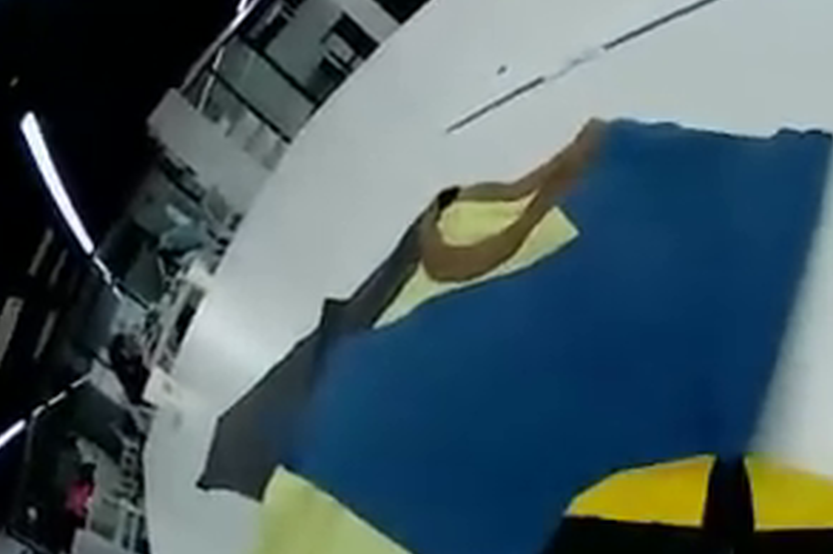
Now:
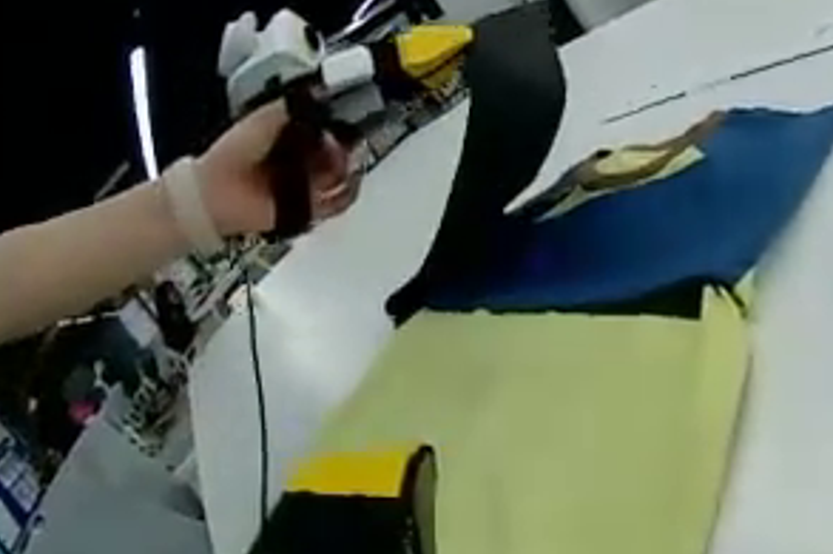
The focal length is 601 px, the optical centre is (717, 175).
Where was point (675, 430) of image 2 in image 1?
out of view
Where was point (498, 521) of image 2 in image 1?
out of view
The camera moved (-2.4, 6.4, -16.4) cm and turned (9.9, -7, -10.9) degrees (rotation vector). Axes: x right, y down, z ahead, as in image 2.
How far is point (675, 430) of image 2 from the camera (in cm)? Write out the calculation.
In image 1: out of view, so can't triangulate
Depth ≈ 20.1 cm
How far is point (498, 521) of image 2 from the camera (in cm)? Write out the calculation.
In image 1: out of view, so can't triangulate
Depth ≈ 19.9 cm
